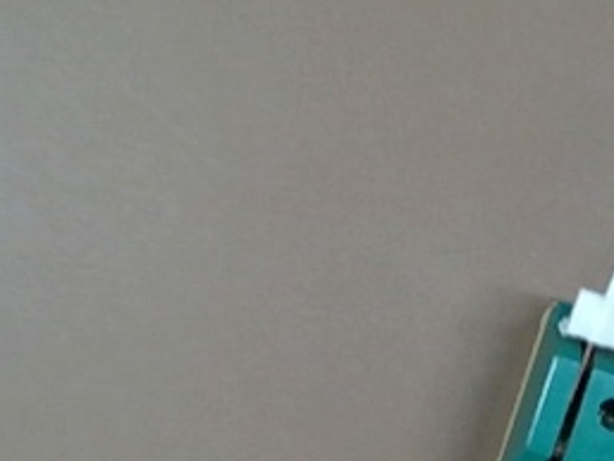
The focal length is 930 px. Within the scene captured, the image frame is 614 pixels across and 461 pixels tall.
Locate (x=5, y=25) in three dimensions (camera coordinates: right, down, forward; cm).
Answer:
(-9.9, -6.8, 32.8)

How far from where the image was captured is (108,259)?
305 millimetres

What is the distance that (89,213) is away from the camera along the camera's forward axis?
31.0 cm

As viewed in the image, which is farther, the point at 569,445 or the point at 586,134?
the point at 586,134

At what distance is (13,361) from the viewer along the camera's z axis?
0.301 meters

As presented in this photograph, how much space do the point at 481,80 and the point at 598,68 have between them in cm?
3.9

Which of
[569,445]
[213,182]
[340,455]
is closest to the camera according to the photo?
[569,445]

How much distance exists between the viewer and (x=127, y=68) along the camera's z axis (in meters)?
0.320

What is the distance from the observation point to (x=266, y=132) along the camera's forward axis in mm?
309

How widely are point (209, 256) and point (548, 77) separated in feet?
0.408

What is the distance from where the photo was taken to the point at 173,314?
298mm

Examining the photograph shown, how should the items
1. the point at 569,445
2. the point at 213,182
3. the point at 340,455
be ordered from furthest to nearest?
1. the point at 213,182
2. the point at 340,455
3. the point at 569,445

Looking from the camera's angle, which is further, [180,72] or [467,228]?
[180,72]

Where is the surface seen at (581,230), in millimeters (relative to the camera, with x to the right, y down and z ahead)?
(88, 0, 288)

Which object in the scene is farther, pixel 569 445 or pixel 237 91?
pixel 237 91

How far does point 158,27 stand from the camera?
322mm

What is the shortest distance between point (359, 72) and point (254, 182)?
50 millimetres

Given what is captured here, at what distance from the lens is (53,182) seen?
314 mm

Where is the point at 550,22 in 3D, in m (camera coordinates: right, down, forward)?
(0.081, -0.069, 0.306)

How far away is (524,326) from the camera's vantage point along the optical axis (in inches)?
11.17

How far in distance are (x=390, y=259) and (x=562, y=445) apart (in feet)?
0.280

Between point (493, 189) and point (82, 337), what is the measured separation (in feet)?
0.455

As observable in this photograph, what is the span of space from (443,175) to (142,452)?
0.129 meters
